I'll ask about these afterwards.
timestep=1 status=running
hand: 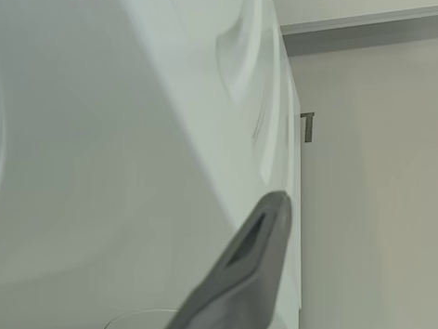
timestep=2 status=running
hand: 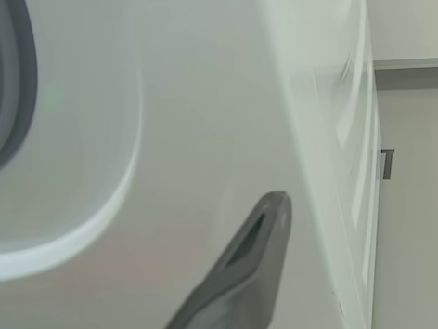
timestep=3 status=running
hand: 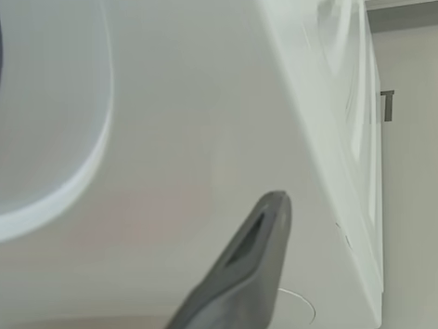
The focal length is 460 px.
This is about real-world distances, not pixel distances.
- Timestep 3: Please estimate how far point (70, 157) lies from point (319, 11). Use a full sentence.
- The direct distance between point (70, 157) and point (319, 11) works out to 189 mm.
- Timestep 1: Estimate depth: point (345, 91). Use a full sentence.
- Measured from the camera, point (345, 91) is 776 mm away.
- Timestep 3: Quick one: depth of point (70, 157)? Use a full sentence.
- Along the camera's viewing axis, point (70, 157) is 331 mm out.
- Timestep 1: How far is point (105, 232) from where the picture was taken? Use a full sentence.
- Measured from the camera, point (105, 232) is 335 mm away.
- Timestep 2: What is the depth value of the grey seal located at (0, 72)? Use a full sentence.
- The grey seal located at (0, 72) lies at roughly 281 mm from the camera.
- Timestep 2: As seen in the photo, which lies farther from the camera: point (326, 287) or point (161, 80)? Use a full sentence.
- Of point (326, 287) and point (161, 80), the more distant from the viewpoint is point (326, 287).
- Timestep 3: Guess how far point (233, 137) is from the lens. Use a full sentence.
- The scene depth at point (233, 137) is 266 mm.
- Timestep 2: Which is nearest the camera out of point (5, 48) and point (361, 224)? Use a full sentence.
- Of point (5, 48) and point (361, 224), the camera is closer to point (5, 48).
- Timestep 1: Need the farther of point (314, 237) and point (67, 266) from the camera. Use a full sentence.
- From the camera's viewpoint, the farther of point (314, 237) and point (67, 266) is point (314, 237).
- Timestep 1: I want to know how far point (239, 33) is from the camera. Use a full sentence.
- The depth of point (239, 33) is 422 mm.
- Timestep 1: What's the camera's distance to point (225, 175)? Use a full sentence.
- The range from the camera to point (225, 175) is 310 mm.
